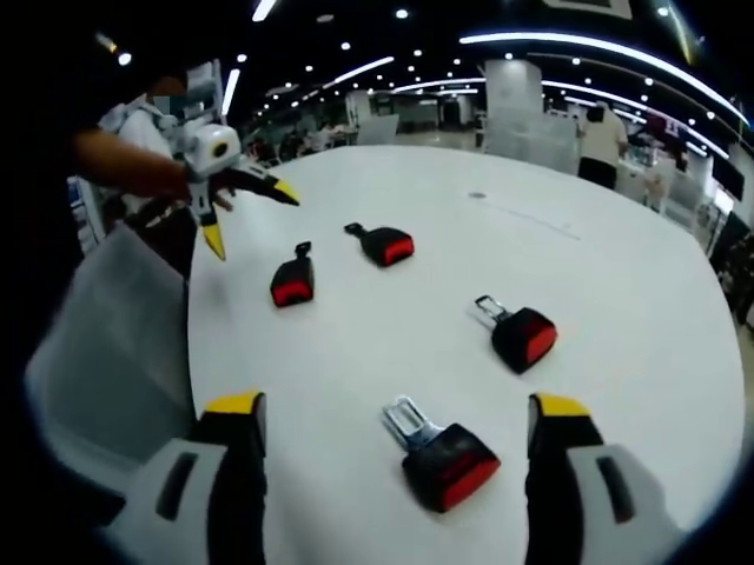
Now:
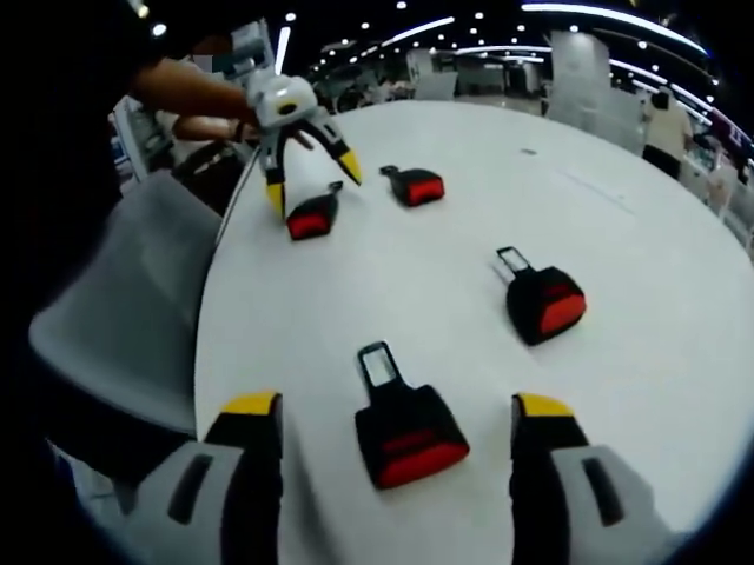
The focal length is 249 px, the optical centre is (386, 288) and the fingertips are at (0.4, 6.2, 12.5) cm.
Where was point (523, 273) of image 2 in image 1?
[502, 317]
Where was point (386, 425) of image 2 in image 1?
[433, 460]
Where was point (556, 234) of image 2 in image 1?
[518, 275]
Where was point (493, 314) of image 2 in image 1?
[483, 355]
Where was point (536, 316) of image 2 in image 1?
[522, 350]
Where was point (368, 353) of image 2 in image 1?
[392, 409]
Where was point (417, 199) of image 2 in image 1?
[390, 259]
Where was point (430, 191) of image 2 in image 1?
[402, 250]
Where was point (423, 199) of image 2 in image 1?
[396, 258]
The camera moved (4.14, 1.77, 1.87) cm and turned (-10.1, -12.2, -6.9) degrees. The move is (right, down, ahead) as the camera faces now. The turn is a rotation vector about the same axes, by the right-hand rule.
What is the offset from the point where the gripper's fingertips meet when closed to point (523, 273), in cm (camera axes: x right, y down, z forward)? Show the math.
In image 1: (502, 317)
Lens distortion: too large to triangulate
Depth by eye ≈ 16.4 cm
Right of the camera ≈ 10.1 cm
Down from the camera ≈ -1.1 cm
From the fingertips = (right, down, depth) - fingertips = (10.1, -1.1, 16.4) - (0.4, 6.2, 12.5) = (9.7, -7.3, 3.9) cm
If I closed now, would that point be between the fingertips? no
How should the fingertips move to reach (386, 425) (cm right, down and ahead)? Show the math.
In image 1: (433, 460)
Lens distortion: large, but it mostly cancels out here
Corrected for the turn = (433, 460) rotated by (10.1, 12.2, 6.9) degrees = (465, 416)
Parallax in x = 465 - 386 = 79 px
Pixels from centre = 465 - 386 = 79 px
Depth = (focal length × move right - pixels from centre × move ahead) / parallax = (249 × 4.14 - 79 × 1.87) / 79 = (1030.86 - 147.73) / 79 = 883.13 / 79 = 11.2 cm
Right of the camera ≈ 0.0 cm
Down from the camera ≈ 6.9 cm
From the fingertips = (right, down, depth) - fingertips = (0.0, 6.9, 11.2) - (0.4, 6.2, 12.5) = (-0.4, 0.7, -1.3) cm
If I closed now, would that point be between the fingertips? yes
